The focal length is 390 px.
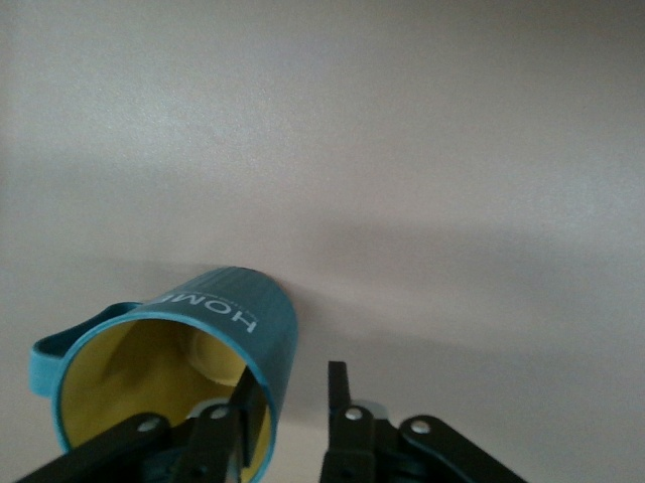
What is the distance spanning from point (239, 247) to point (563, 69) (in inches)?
7.91

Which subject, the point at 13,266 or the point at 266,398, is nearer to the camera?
the point at 266,398

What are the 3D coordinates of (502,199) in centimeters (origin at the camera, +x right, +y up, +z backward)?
(9.8, 2.4, -21.5)

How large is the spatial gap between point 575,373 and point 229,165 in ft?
0.772

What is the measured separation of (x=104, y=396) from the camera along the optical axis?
16.6 cm

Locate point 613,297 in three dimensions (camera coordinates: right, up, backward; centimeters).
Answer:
(16.3, -3.1, -21.9)

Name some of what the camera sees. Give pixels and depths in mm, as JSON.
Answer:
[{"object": "cup", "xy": [228, 321], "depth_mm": 151}]

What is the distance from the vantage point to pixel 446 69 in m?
0.207

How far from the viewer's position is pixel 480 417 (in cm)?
23.4

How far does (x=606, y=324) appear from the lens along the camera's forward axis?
222 mm

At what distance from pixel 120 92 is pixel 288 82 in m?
0.096

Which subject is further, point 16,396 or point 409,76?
point 16,396

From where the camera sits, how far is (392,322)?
0.751ft

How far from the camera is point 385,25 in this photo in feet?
0.675

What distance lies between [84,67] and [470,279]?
24.9cm

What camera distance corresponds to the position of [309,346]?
23.4cm

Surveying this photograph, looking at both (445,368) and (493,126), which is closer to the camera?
(493,126)

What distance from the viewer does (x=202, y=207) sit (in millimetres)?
225
